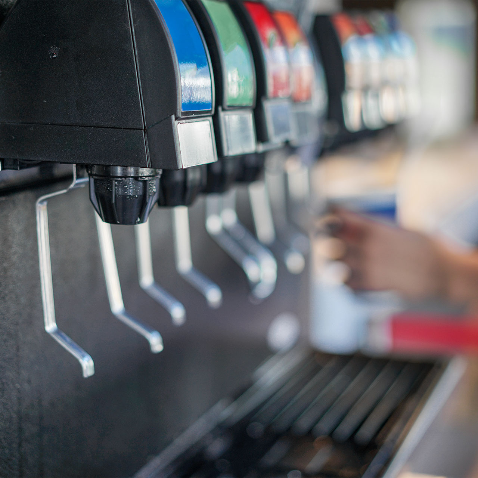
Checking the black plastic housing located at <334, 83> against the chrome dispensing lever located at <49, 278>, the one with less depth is the chrome dispensing lever.
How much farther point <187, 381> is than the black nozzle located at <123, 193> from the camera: 0.349 metres.
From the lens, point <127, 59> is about 0.597 metres away.
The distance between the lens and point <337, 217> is 1.028 metres.
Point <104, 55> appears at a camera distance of 0.600 metres.
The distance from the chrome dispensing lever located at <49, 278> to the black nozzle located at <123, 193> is 0.104 metres.
